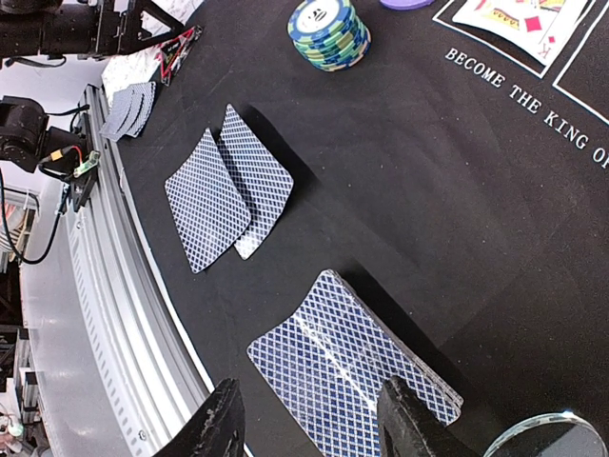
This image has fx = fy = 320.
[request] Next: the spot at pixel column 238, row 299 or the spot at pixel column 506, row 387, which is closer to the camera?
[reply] The spot at pixel column 506, row 387.
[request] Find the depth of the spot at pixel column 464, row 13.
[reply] 136 mm.
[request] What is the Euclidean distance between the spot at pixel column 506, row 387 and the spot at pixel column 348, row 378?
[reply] 69 mm.
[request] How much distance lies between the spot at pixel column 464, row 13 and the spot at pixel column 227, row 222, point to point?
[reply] 187 mm.
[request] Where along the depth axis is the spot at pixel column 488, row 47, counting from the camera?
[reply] 129 mm.
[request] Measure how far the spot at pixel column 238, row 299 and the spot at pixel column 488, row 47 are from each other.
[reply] 196 mm.
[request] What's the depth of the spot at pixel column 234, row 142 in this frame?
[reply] 204 mm.
